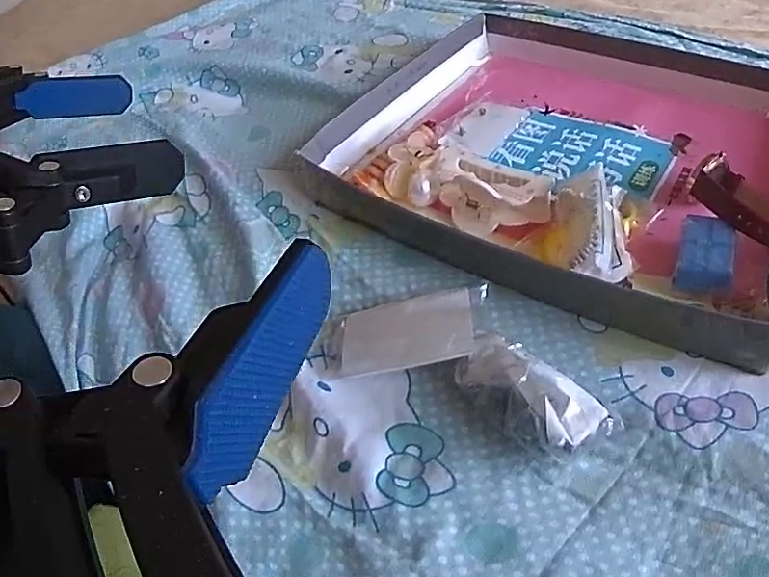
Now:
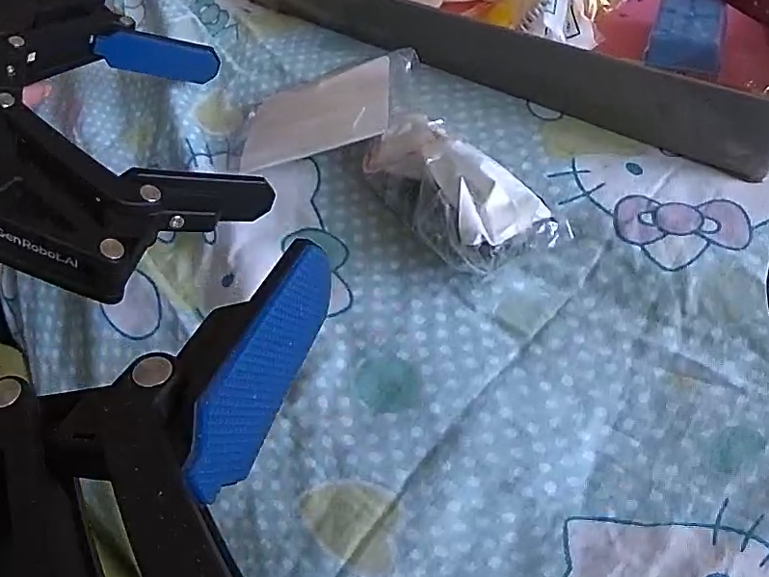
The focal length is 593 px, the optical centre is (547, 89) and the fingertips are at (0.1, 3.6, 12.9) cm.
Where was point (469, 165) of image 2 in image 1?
[548, 384]
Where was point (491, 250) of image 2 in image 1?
[572, 448]
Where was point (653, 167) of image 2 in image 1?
[682, 368]
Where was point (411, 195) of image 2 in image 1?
[499, 403]
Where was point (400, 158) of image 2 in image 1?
[489, 377]
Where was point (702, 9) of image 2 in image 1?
[717, 237]
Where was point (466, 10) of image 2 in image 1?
[522, 237]
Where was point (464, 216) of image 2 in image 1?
[550, 425]
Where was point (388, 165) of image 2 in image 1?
[479, 380]
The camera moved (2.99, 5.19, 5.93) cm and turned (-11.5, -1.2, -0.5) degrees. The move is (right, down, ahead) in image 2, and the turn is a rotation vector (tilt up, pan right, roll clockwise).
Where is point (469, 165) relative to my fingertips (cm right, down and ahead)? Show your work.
Same point in image 1: (548, 384)
Lens distortion: large, but it has little effect on this depth
Without the rotation = (548, 384) rotated by (11.5, 1.2, 0.5) degrees = (558, 247)
Disparity in x = 558 - 469 = 89 px
Pixels from centre = 558 - 547 = 11 px
Depth = (focal length · move right - pixels from centre · move ahead) / disparity = (593 · 2.99 - 11 · 5.93) / 89 = (1773.07 - 65.23) / 89 = 1707.84 / 89 = 19.2 cm
Right of the camera = (x - centre x) · depth / focal length = (469 - 547) · 19.2 / 593 = -2.5 cm
Down from the camera = (y - centre y) · depth / focal length = (165 - 89) · 19.2 / 593 = 2.5 cm
Offset = (right, down, depth) - fingertips = (-2.5, 2.5, 19.2) - (0.1, 3.6, 12.9) = (-2.6, -1.1, 6.3) cm
Between the fingers? no
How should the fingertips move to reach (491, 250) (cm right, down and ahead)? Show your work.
Same point in image 1: (572, 448)
Lens distortion: large, but it has little effect on this depth
Without the rotation = (572, 448) rotated by (11.5, 1.2, 0.5) degrees = (579, 302)
Disparity in x = 579 - 491 = 88 px
Pixels from centre = 579 - 547 = 32 px
Depth = (focal length · move right - pixels from centre · move ahead) / disparity = (593 · 2.99 - 32 · 5.93) / 88 = (1773.07 - 189.76) / 88 = 1583.31 / 88 = 18.0 cm
Right of the camera ≈ -1.8 cm
Down from the camera ≈ 5.0 cm
Offset = (right, down, depth) - fingertips = (-1.8, 5.0, 18.0) - (0.1, 3.6, 12.9) = (-1.9, 1.4, 5.1) cm
Between the fingers? no
